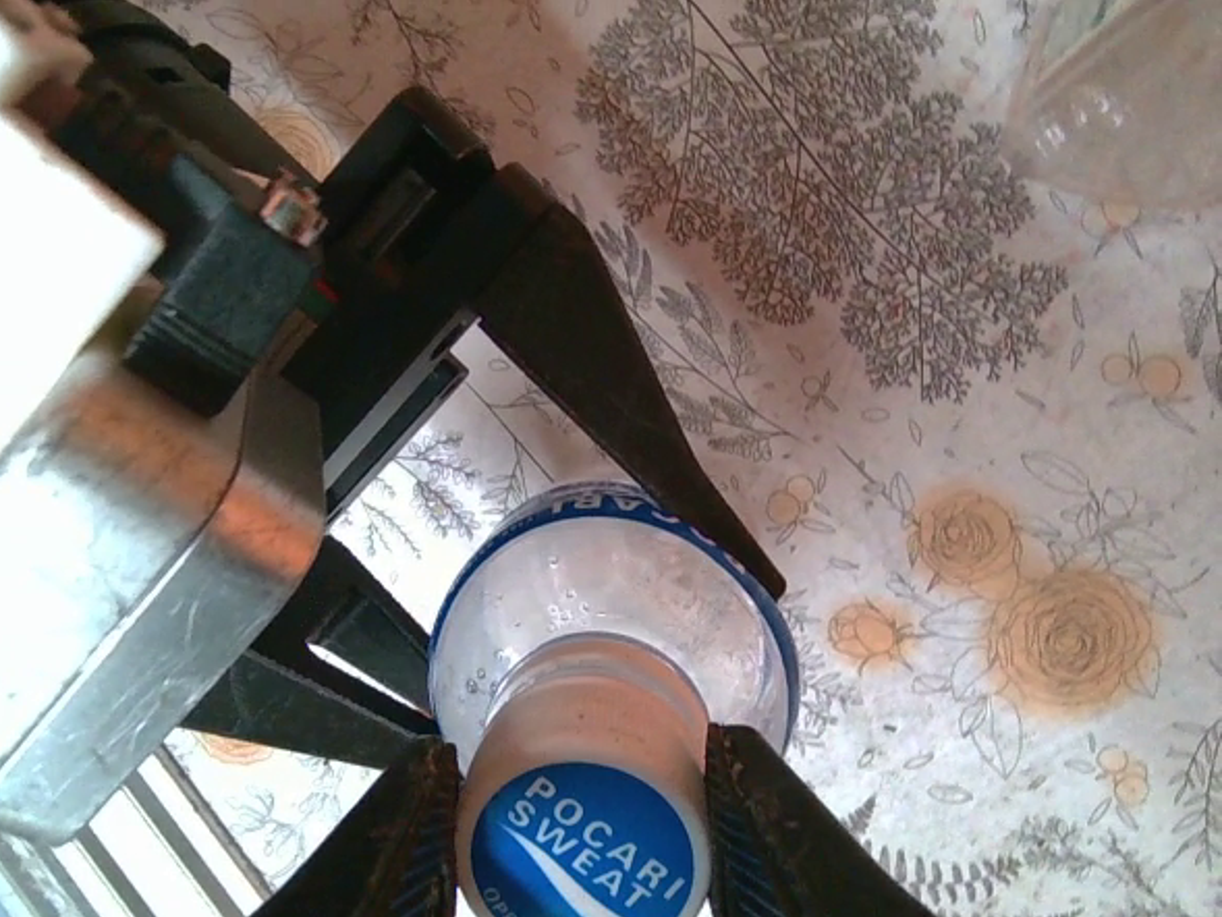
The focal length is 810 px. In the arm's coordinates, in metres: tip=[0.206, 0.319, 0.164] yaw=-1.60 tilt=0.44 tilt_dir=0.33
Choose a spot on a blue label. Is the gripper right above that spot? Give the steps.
Blue label: pixel (588, 859)
Going straight down, the gripper lands at: (578, 771)
Error right in the picture: about 0.002 m
Error up in the picture: about -0.008 m
Picture right, in the arm's axes = (cos(yaw), sin(yaw)) = (cos(-1.60), sin(-1.60)) = (-0.029, -1.000)
Picture up, in the arm's axes = (-sin(yaw), cos(yaw)) = (1.000, -0.029)
Move = error right * picture right + error up * picture up = 0.002 * (-0.029, -1.000) + (-0.008) * (1.000, -0.029) = (-0.008, -0.002) m
Goal = tip + move = (0.206, 0.319) + (-0.008, -0.002) = (0.198, 0.317) m
Length of the move = sqrt((-0.008)^2 + (-0.002)^2) = 0.008 m
Lined up (within 0.02 m)? 0.008 < 0.02, so yes
